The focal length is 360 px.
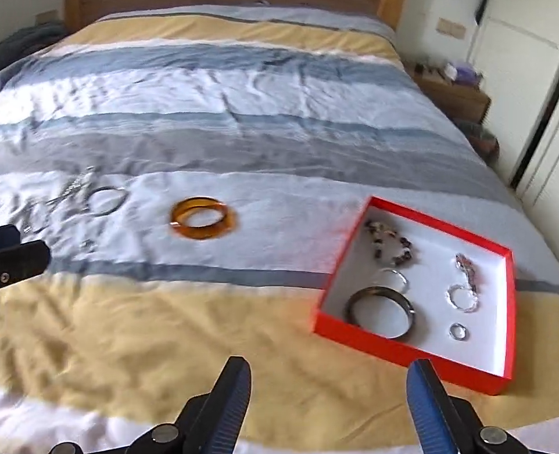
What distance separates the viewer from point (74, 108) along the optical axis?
74.3cm

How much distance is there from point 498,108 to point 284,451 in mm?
1799

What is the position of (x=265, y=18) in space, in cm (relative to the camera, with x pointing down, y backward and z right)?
(-90.5, -136.9, -8.7)

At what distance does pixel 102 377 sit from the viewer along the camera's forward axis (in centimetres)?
27.9

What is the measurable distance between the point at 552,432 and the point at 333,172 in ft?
1.519

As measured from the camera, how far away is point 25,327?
0.996ft

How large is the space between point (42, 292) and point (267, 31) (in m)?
1.318

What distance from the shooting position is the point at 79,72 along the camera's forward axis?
98.5 cm

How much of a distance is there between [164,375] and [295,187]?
31.3cm

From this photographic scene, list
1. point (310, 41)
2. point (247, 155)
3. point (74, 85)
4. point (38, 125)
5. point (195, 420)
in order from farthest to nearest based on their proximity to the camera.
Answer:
point (310, 41) > point (74, 85) > point (38, 125) > point (247, 155) > point (195, 420)

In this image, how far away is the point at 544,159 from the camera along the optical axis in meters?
1.149

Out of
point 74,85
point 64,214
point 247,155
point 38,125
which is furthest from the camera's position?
point 74,85

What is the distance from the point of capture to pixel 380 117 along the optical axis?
0.779 m

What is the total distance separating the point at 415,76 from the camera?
5.001 feet

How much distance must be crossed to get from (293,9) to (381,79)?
0.708 meters

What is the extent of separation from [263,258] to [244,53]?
3.165 ft

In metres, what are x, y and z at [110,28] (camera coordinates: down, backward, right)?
(-0.894, -1.292, -0.770)

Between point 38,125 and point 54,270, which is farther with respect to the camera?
point 38,125

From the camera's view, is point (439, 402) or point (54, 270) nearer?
point (439, 402)

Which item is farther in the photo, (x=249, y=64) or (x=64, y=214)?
(x=249, y=64)

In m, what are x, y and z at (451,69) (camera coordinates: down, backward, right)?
(-0.872, -1.628, 0.872)

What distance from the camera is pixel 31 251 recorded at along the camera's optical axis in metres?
0.160

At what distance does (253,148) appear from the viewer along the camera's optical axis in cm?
59.2
